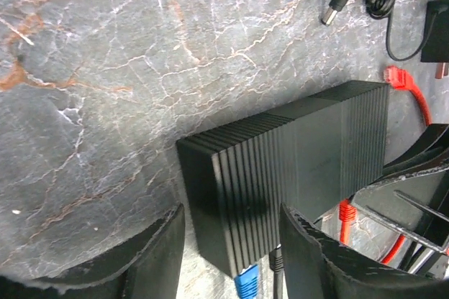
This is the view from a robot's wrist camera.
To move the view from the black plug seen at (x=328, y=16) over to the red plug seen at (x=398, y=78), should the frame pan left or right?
right
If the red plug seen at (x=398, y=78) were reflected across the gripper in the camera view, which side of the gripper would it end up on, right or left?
left
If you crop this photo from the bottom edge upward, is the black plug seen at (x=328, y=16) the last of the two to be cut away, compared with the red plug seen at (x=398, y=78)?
yes
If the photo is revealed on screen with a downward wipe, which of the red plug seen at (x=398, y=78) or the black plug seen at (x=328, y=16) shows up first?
the black plug
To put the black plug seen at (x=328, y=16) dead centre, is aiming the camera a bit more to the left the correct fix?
no
